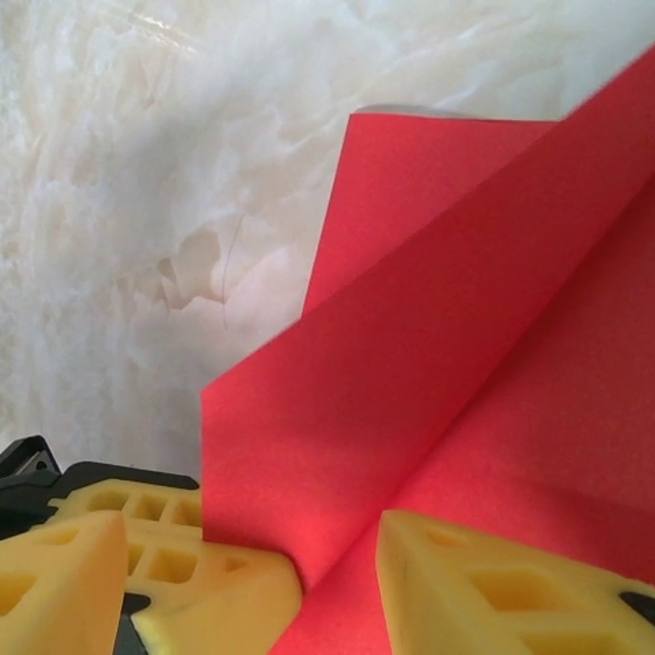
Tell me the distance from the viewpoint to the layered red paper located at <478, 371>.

0.10 m

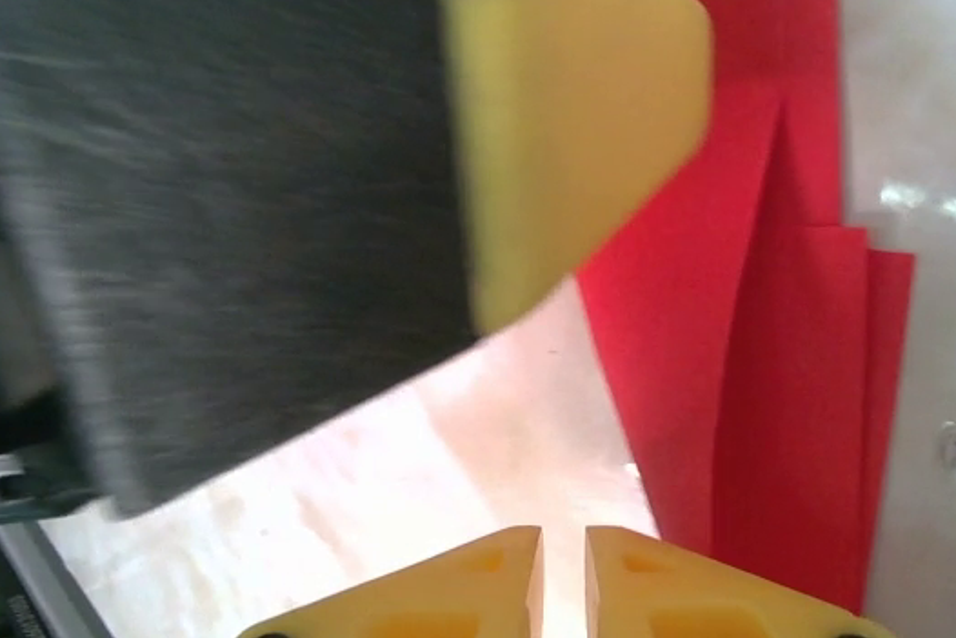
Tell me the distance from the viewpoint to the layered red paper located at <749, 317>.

0.10 m

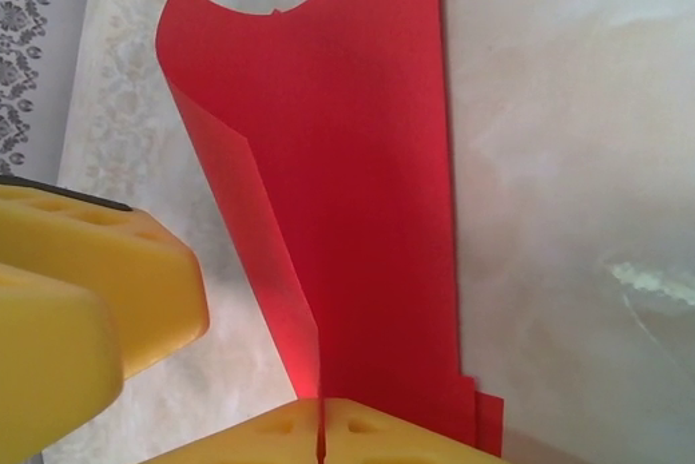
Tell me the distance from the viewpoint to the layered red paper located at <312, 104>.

0.13 m

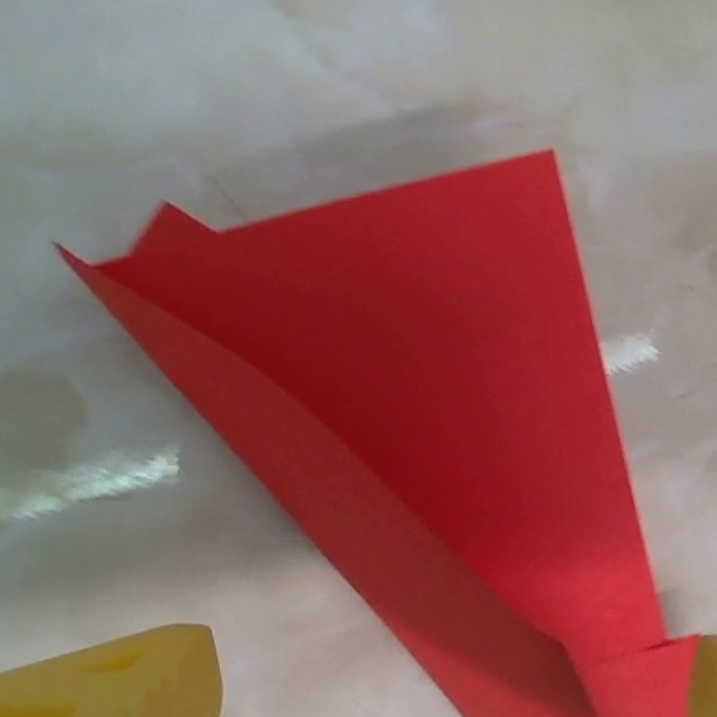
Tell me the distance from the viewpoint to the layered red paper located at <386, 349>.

0.14 m

